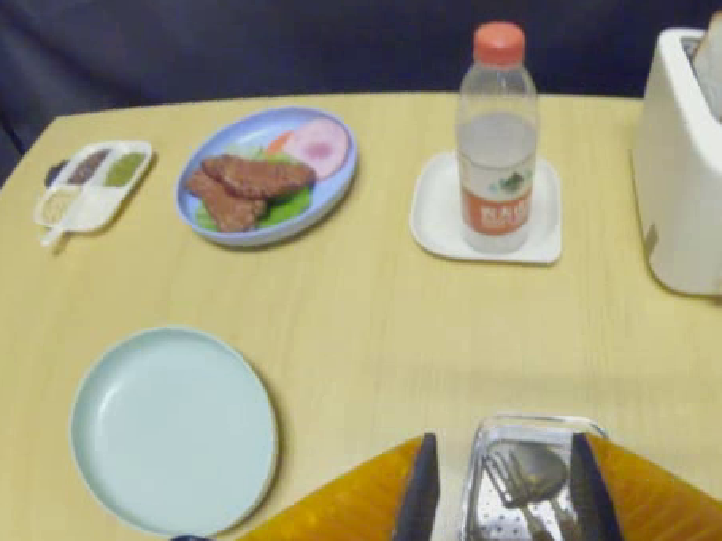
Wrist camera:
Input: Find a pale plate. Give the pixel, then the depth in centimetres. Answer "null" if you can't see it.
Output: <175, 430>, 40 cm
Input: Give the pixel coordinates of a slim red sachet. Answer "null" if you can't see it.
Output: null
